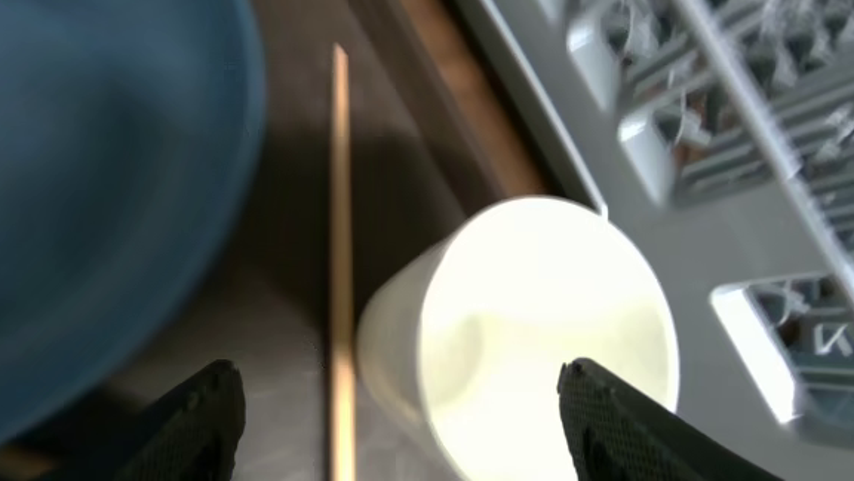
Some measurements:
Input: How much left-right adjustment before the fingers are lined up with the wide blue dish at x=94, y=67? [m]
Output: 0.108 left
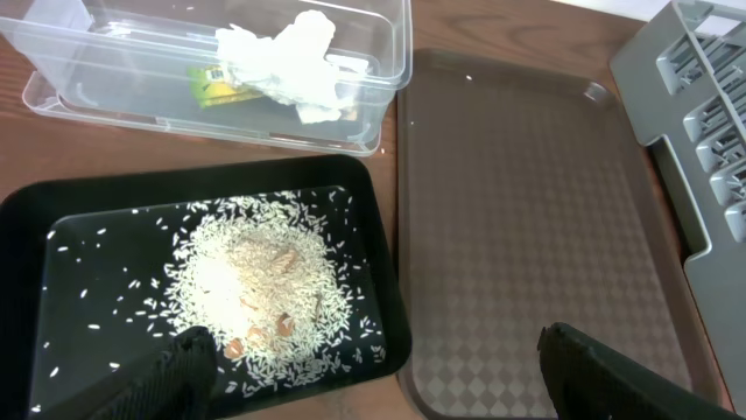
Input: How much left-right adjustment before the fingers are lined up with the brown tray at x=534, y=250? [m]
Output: 0.158 right
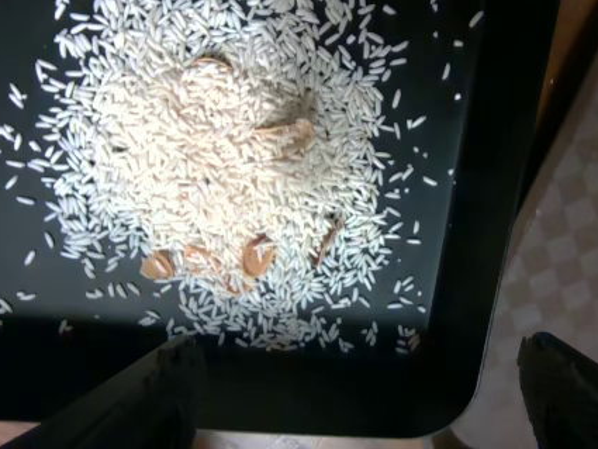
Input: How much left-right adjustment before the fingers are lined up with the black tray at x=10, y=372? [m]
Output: 0.136 left
